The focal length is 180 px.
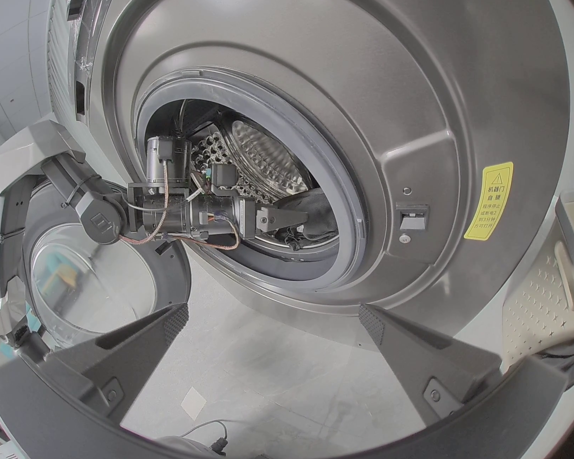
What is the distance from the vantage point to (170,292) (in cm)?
35.9

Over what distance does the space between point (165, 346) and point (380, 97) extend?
159 millimetres

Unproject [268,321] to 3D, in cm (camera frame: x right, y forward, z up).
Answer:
(-5.8, 58.7, -31.2)

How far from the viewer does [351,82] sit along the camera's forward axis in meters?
0.071

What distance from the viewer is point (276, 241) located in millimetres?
372

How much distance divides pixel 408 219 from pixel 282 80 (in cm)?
11.8

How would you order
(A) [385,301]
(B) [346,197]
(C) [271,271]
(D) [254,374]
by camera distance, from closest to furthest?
1. (B) [346,197]
2. (A) [385,301]
3. (C) [271,271]
4. (D) [254,374]

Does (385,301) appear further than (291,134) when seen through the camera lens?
Yes

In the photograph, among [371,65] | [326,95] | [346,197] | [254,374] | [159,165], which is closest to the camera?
[371,65]

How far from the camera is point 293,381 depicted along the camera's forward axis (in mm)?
425

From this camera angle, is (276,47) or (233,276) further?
(233,276)

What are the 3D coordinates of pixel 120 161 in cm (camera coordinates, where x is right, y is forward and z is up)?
(-30.4, 24.2, 12.1)

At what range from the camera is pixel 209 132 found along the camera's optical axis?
44.1 centimetres

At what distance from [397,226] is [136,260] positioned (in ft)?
1.409

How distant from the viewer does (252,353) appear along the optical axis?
0.519m

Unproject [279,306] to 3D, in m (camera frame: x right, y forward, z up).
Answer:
(-0.015, 0.423, -0.184)

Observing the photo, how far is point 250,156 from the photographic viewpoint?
1.684ft

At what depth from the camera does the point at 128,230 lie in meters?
0.176

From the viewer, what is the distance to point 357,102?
7.8cm

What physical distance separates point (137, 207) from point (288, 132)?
0.187 metres

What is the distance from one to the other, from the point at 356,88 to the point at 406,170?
0.172 feet

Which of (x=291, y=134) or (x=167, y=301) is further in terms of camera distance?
(x=167, y=301)

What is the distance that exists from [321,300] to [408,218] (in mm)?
224
